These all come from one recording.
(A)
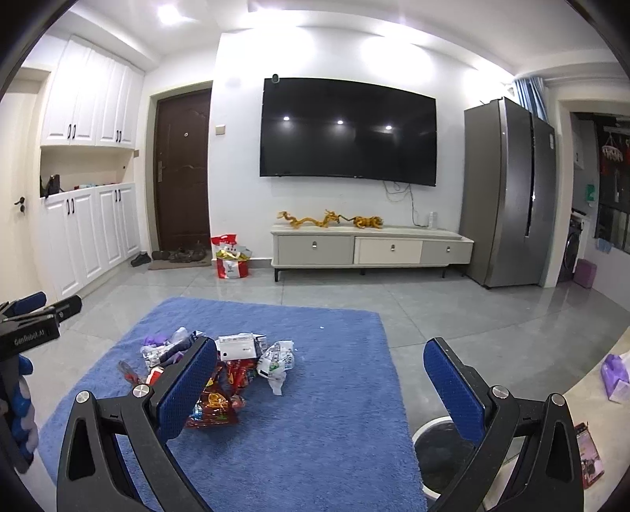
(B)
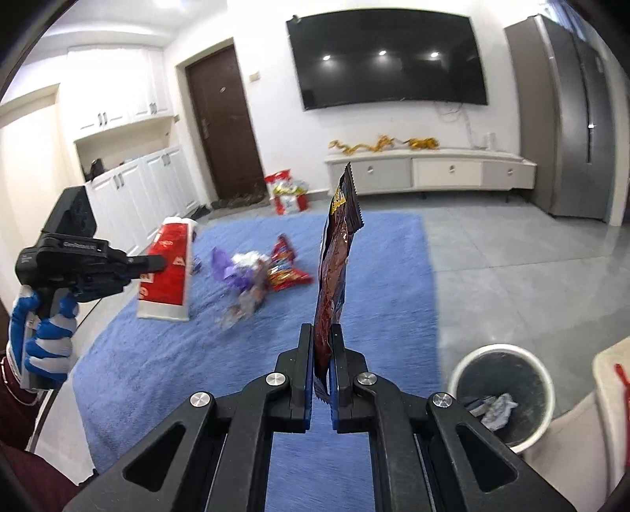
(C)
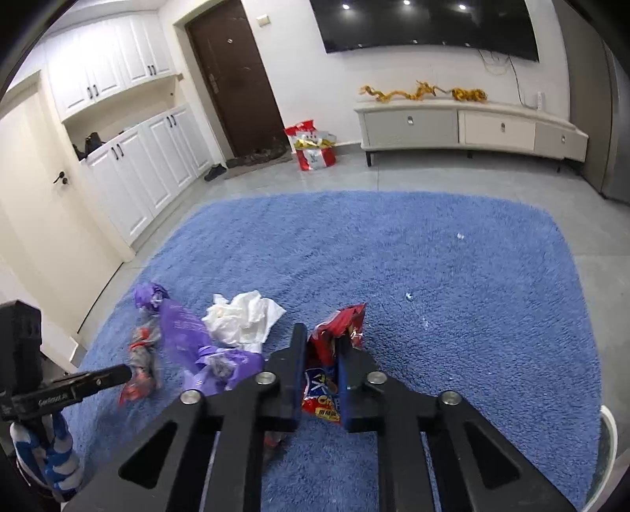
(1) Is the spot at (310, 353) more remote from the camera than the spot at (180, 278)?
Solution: No
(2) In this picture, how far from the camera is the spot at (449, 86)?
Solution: About 1.13 m
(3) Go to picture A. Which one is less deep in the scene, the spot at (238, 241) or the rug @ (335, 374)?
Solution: The rug @ (335, 374)
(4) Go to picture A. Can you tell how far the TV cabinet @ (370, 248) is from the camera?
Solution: About 1.90 m
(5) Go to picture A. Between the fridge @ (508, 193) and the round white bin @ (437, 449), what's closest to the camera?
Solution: The round white bin
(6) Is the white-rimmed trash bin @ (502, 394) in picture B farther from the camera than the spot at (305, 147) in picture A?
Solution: No
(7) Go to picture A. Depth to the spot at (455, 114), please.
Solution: About 1.79 m
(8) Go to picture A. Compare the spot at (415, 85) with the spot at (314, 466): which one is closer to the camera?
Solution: The spot at (314, 466)
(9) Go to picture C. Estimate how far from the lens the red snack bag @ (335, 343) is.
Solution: About 0.11 m
